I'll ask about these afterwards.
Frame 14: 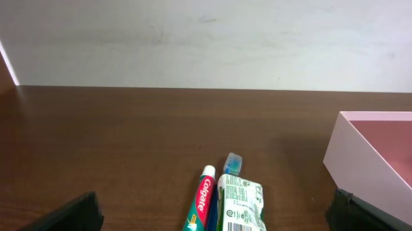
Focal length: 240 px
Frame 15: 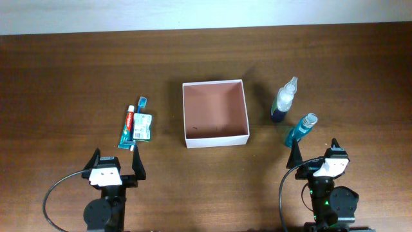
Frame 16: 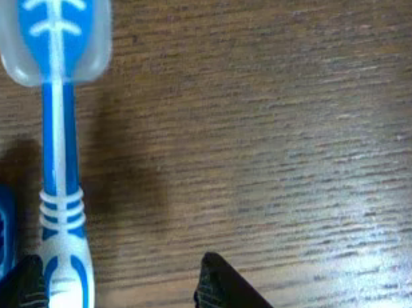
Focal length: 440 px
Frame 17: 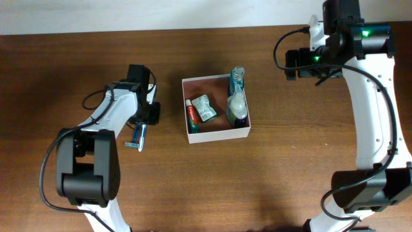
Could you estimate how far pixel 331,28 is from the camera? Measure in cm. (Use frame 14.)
It's 53.3 cm away.
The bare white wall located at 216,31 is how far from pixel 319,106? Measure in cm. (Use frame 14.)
It's about 29.7 cm.
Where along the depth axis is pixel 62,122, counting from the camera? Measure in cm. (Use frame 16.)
Depth: 8.6 cm.
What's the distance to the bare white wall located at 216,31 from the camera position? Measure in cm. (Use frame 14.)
About 55.5 cm.
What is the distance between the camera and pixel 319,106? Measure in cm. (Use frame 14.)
53.7 cm.
